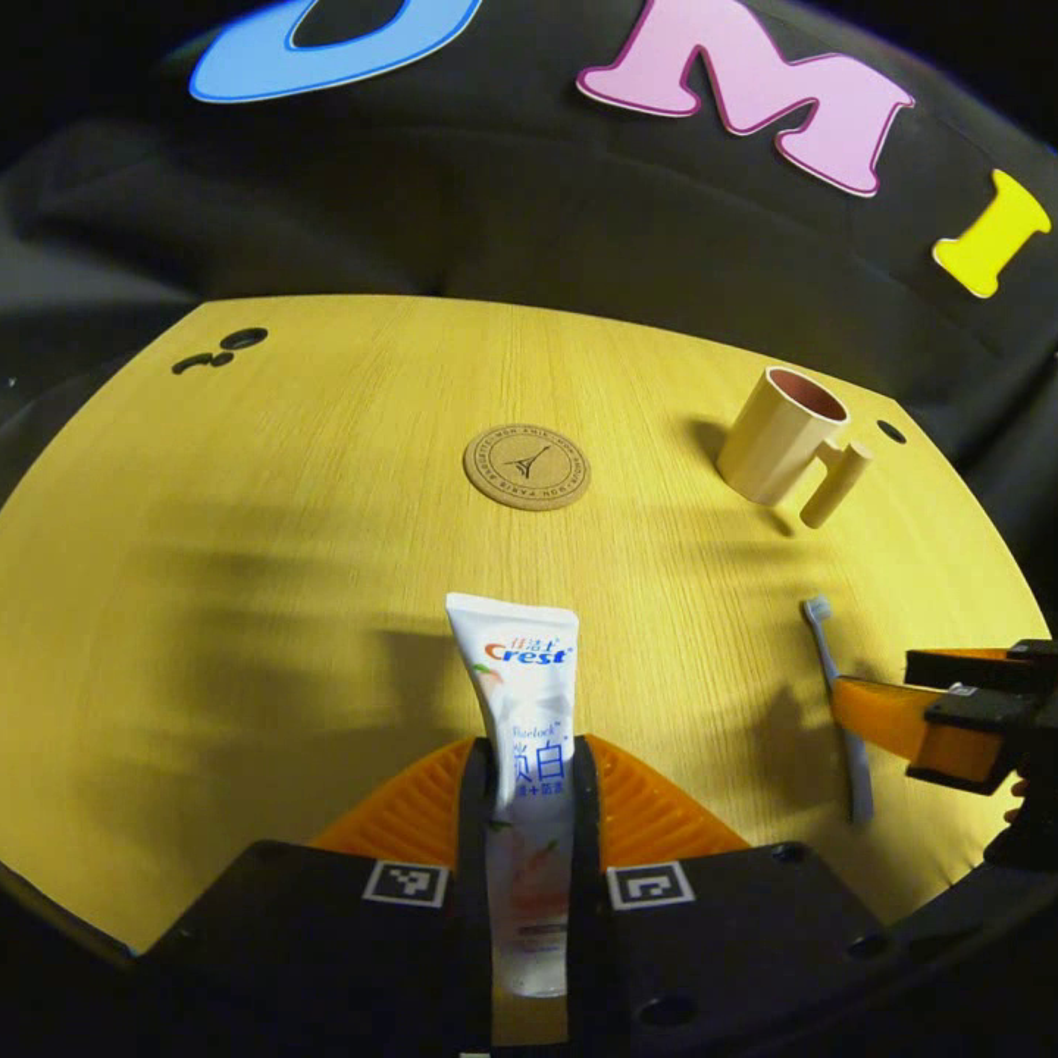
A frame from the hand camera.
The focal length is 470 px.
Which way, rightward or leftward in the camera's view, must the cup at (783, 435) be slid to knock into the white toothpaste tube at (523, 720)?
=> Leftward.
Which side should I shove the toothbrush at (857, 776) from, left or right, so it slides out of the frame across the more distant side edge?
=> Right.
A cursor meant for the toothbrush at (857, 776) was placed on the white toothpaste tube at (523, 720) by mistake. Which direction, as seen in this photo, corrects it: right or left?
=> Right.
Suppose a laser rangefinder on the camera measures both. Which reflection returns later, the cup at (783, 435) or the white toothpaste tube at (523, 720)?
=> The cup.
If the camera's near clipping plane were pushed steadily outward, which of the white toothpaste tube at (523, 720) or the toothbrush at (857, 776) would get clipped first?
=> The white toothpaste tube.
